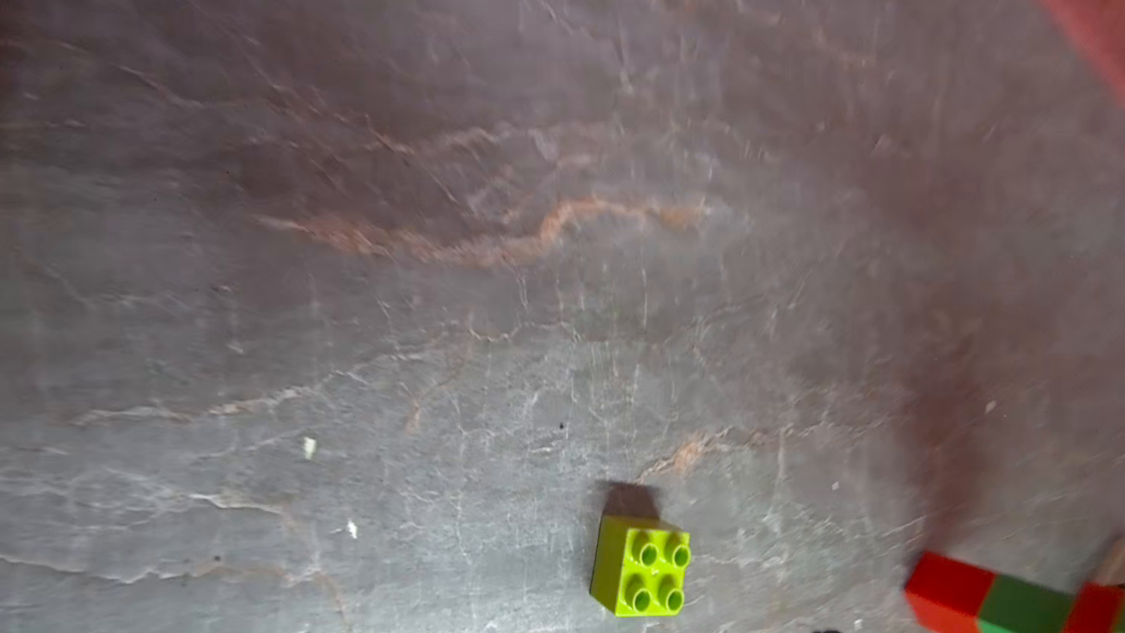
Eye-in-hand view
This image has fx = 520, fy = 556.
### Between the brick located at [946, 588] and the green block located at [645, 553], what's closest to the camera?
green block

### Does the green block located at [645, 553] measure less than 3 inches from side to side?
Yes

